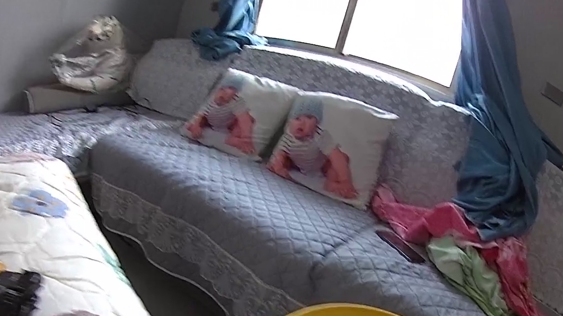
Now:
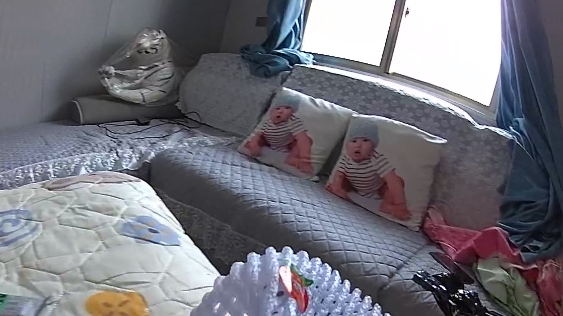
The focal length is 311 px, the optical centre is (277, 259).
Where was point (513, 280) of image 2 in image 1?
[471, 259]
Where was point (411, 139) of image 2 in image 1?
[358, 114]
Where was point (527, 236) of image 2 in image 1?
[486, 213]
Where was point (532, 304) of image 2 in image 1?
[492, 285]
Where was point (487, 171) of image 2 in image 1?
[443, 148]
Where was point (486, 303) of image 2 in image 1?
[438, 284]
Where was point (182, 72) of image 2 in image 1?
[134, 59]
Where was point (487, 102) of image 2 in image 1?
[447, 83]
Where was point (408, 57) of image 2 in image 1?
[364, 38]
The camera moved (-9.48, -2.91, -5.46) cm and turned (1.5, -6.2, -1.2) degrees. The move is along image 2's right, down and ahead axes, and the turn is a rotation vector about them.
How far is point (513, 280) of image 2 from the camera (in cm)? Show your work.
Same point in image 1: (471, 259)
Lens distortion: too large to triangulate
Depth by eye ≈ 66.9 cm
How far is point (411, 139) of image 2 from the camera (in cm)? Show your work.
Same point in image 1: (358, 114)
Lens distortion: too large to triangulate
Depth by eye ≈ 98.3 cm
